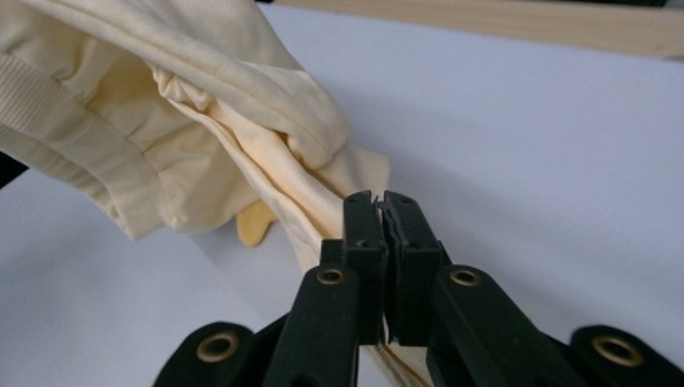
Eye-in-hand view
Depth to pixel x=413, y=212, please. Answer: 9.3 centimetres
How far is pixel x=507, y=95 from me, looking through this camera? Answer: 27.8 centimetres
Say the depth of pixel x=455, y=76. Answer: 30.9 centimetres
